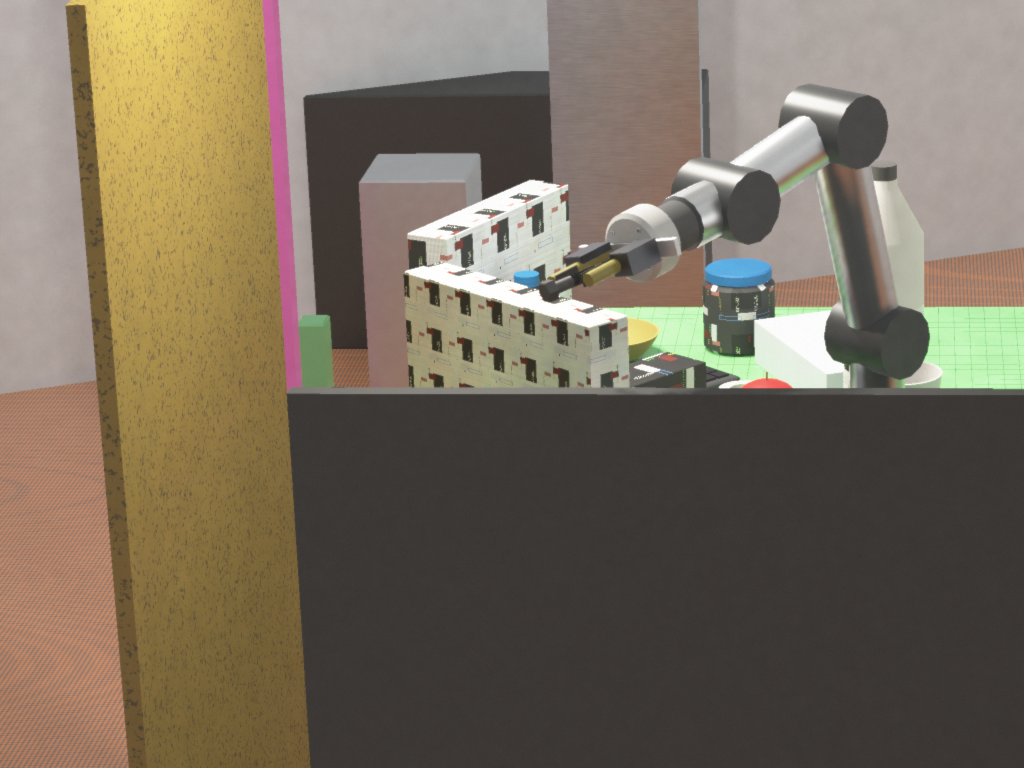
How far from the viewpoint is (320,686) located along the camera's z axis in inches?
124.55

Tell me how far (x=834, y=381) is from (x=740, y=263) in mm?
306

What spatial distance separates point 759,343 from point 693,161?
680mm

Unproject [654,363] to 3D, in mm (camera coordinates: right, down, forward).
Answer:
(160, -23, 3581)

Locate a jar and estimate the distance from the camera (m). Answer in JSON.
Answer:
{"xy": [736, 304], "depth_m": 3.807}

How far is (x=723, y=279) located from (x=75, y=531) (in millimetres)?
2263

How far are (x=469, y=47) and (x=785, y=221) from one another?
0.862 meters

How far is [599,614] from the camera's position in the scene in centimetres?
310.3

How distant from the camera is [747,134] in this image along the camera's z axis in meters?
6.984

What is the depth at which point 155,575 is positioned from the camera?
3.437 metres

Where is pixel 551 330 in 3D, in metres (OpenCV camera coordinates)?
(0.041, -0.055, 3.310)

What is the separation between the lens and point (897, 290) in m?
3.442

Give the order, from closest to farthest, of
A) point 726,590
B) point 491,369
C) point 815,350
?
point 726,590 < point 491,369 < point 815,350

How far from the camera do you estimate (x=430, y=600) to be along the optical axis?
3.120 m

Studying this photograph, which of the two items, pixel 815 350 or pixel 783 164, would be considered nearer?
pixel 783 164

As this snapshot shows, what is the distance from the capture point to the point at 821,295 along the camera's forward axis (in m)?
7.005

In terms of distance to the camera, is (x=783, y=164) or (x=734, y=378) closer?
(x=783, y=164)

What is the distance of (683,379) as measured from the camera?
3.560 metres
